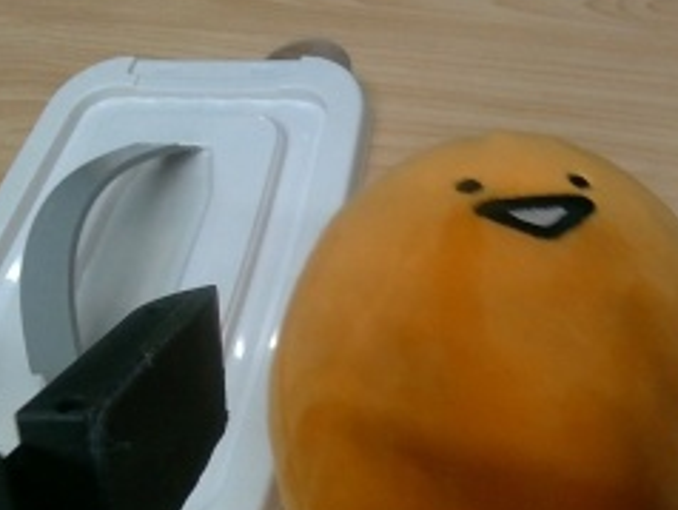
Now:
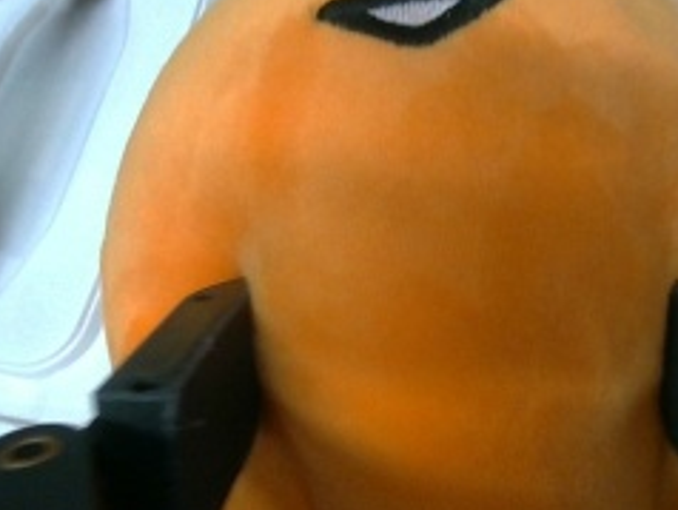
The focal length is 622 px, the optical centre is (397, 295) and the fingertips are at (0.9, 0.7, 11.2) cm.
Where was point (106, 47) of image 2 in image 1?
[194, 200]
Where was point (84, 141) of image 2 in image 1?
[179, 277]
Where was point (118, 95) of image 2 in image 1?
[207, 241]
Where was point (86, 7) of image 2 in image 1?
[174, 166]
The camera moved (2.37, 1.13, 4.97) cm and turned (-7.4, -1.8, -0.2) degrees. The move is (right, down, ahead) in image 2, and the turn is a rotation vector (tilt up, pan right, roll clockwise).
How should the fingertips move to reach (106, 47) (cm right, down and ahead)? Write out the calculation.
Same point in image 1: (194, 200)
Lens distortion: small
With the camera's turn undone = (194, 200) rotated by (7.4, 1.8, 0.2) degrees = (210, 116)
Disparity in x = 210 − 106 = 104 px
Pixels from centre = 210 − 397 = -187 px
Depth = (focal length × move right − pixels from centre × move ahead) / disparity = (622 × 2.37 − (-187) × 4.97) / 104 = (1474.14 − (-929.39)) / 104 = 2403.53 / 104 = 23.1 cm
Right of the camera = (x − centre x) × depth / focal length = (106 − 397) × 23.1 / 622 = -10.8 cm
Down from the camera = (y − centre y) × depth / focal length = (47 − 295) × 23.1 / 622 = -9.2 cm
Offset = (right, down, depth) − fingertips = (-10.8, -9.2, 23.1) − (0.9, 0.7, 11.2) = (-11.7, -9.9, 11.9) cm
Between the fingers? no
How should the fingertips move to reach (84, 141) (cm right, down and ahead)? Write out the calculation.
Same point in image 1: (179, 277)
Lens distortion: small
With the camera's turn undone = (179, 277) rotated by (7.4, 1.8, 0.2) degrees = (198, 196)
Disparity in x = 198 − 84 = 114 px
Pixels from centre = 198 − 397 = -199 px
Depth = (focal length × move right − pixels from centre × move ahead) / disparity = (622 × 2.37 − (-199) × 4.97) / 114 = (1474.14 − (-989.03)) / 114 = 2463.17 / 114 = 21.6 cm
Right of the camera = (x − centre x) × depth / focal length = (84 − 397) × 21.6 / 622 = -10.9 cm
Down from the camera = (y − centre y) × depth / focal length = (141 − 295) × 21.6 / 622 = -5.3 cm
Offset = (right, down, depth) − fingertips = (-10.9, -5.3, 21.6) − (0.9, 0.7, 11.2) = (-11.8, -6.0, 10.4) cm
Between the fingers? no
